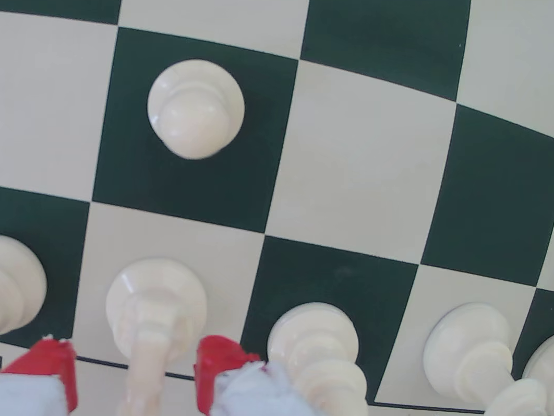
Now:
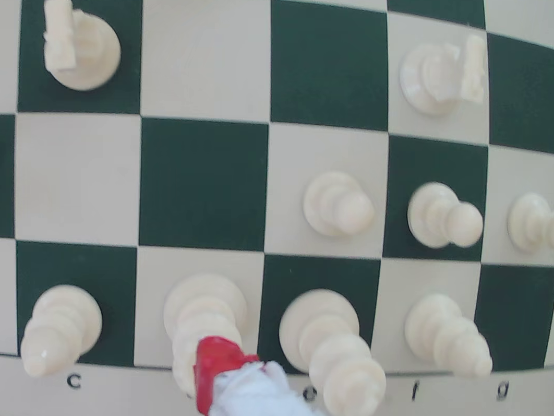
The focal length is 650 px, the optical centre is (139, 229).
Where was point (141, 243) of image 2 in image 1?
[422, 260]
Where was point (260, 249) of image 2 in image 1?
[532, 284]
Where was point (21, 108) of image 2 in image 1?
[304, 53]
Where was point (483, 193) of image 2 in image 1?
out of view
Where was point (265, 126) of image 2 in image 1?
out of view
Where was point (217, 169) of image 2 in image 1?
[518, 185]
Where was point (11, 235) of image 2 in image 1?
[261, 229]
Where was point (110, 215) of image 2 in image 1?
[396, 222]
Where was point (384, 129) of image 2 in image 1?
out of view
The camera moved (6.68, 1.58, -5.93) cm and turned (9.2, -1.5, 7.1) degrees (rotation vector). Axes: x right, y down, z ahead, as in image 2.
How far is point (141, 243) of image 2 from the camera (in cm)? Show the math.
In image 1: (422, 260)
Lens distortion: too large to triangulate
Depth ≈ 18.6 cm
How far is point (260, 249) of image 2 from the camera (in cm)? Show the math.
In image 1: (532, 284)
Lens distortion: too large to triangulate
Depth ≈ 18.3 cm
